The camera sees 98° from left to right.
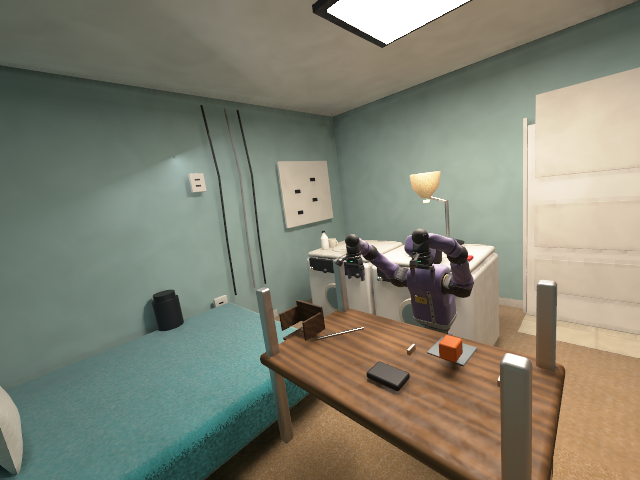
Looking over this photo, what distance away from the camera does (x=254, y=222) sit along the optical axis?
3321mm

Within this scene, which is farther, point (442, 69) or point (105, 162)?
point (442, 69)

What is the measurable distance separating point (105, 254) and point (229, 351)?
1371 mm

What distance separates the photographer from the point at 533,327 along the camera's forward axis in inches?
102.93

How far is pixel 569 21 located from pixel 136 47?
3.334 metres

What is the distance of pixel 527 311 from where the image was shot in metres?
2.840

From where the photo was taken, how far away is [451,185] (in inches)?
128.06

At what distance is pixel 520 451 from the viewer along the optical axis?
0.559 m

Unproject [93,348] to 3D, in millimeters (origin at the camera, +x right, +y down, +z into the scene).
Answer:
(-1871, 896, 2278)

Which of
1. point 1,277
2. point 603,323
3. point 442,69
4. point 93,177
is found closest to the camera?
point 1,277

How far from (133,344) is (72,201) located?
124.0 centimetres

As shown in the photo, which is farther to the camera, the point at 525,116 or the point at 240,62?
the point at 525,116

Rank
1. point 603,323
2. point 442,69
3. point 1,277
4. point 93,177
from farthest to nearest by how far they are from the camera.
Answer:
point 442,69 > point 603,323 > point 93,177 > point 1,277

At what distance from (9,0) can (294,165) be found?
255.8 cm

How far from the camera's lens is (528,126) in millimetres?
2531

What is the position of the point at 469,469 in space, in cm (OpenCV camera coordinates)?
(35.0, 53.7, 64.6)

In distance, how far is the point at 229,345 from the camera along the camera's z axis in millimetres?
2084

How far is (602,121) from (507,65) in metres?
0.985

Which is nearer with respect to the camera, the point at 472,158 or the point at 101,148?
the point at 101,148

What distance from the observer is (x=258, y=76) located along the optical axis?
253.9 centimetres

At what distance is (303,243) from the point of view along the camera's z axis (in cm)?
389.4

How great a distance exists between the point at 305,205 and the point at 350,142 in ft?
4.024

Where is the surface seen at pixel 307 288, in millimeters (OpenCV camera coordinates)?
(-180, 699, 3977)
